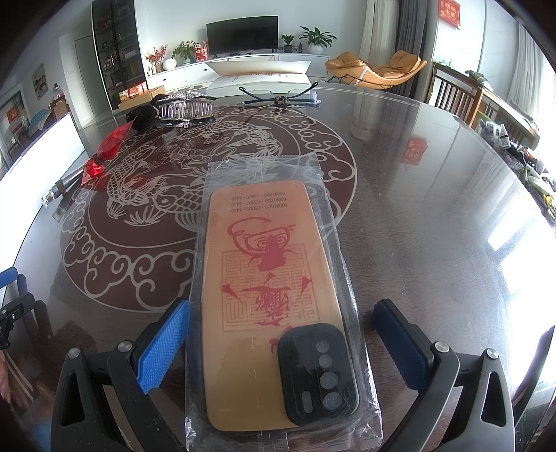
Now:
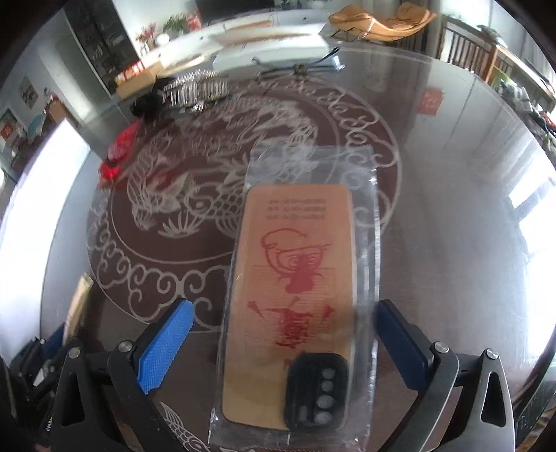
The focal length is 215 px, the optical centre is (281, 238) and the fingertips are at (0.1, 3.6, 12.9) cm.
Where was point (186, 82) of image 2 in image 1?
[177, 98]
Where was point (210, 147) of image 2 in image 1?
[186, 157]
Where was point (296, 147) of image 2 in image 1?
[260, 161]
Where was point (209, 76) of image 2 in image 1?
[198, 96]
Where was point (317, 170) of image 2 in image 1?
[276, 178]
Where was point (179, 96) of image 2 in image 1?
[169, 110]
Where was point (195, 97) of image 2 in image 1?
[183, 114]
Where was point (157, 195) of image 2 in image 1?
[131, 192]
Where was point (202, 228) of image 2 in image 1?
[162, 220]
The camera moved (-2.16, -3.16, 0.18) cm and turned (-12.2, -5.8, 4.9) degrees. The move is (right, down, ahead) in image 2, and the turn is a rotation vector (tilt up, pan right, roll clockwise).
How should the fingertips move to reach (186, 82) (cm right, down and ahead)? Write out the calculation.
Same point in image 1: (177, 98)
Lens distortion: too large to triangulate
Depth: about 17.6 cm
Right of the camera: about -10.7 cm
Down from the camera: about -17.7 cm
Offset = (right, down, depth) - fingertips = (-10.7, -17.7, 17.6) - (0.1, 3.6, 12.9) = (-10.8, -21.3, 4.7) cm
Would the fingertips close on that exact spot? no
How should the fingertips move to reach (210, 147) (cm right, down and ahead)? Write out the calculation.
Same point in image 1: (186, 157)
Lens distortion: large, but it has little effect on this depth
Corrected for the turn = (186, 157) rotated by (12.2, 5.8, -4.9) degrees = (194, 113)
Shift in y = 113 - 147 = -34 px
Pixels from centre = 113 - 238 = -125 px
Depth = (focal length * move down - pixels from centre * move ahead) / shift = (215 * (-3.16) - (-125) * 0.18) / (-34) = (-679.4 - (-22.5)) / (-34) = -656.9 / (-34) = 19.3 cm
Right of the camera: about -7.1 cm
Down from the camera: about -9.1 cm
Offset = (right, down, depth) - fingertips = (-7.1, -9.1, 19.3) - (0.1, 3.6, 12.9) = (-7.2, -12.7, 6.4) cm
Would the fingertips close on that exact spot? no
